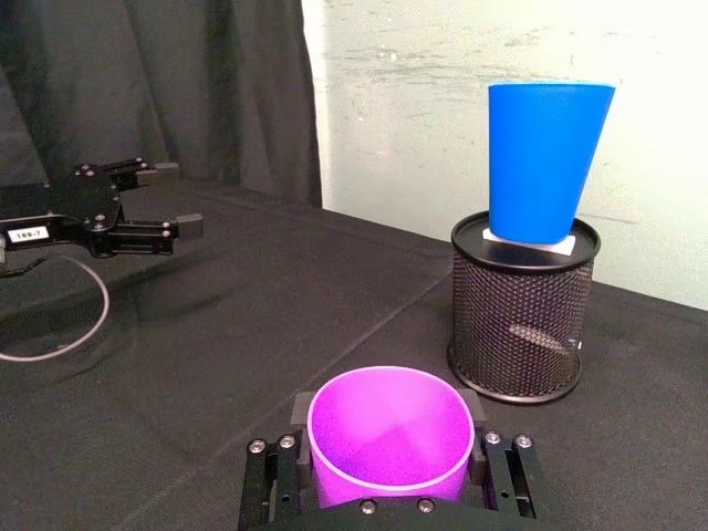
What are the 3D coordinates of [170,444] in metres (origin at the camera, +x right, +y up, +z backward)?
(-0.109, -0.107, -0.259)

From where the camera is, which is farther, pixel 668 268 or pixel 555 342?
pixel 668 268

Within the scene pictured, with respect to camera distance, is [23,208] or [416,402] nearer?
[416,402]

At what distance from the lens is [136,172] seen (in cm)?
36.2

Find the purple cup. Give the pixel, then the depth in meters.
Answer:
[387, 441], 0.166 meters

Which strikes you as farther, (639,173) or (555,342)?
(639,173)

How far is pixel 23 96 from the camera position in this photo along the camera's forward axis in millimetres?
620

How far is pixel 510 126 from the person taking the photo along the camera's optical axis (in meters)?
0.22

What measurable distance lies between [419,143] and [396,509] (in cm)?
77.2

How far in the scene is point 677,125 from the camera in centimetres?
55.1

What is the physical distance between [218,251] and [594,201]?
0.55m

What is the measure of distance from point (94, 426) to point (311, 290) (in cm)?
20.6

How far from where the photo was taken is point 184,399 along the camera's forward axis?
293 millimetres

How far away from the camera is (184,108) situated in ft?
2.55

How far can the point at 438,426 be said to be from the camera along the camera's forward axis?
15.7 centimetres

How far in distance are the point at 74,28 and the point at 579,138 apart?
0.73 meters

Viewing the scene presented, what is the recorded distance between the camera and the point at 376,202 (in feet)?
3.08

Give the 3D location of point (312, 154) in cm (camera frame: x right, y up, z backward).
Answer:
(-8.6, 23.8, -92.4)
